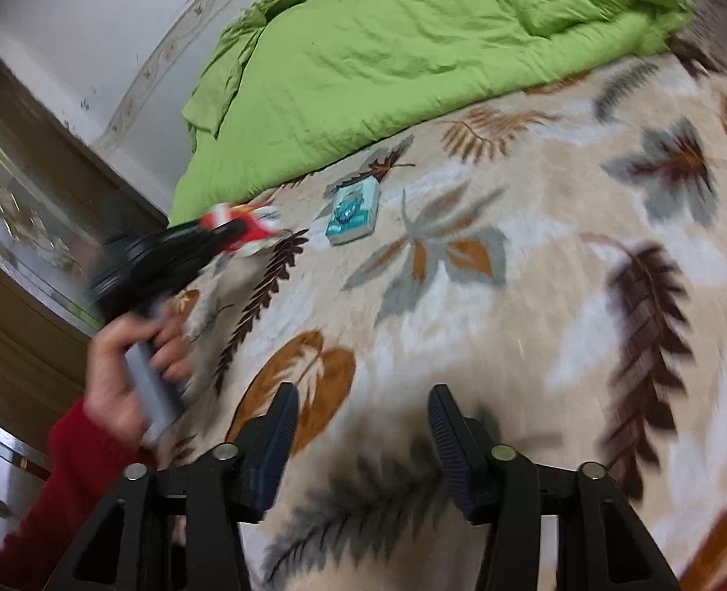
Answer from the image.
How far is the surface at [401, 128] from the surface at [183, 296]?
About 18.8 in
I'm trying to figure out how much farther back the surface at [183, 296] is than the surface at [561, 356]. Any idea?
About 14.9 in
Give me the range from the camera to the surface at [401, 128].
About 17.2 in
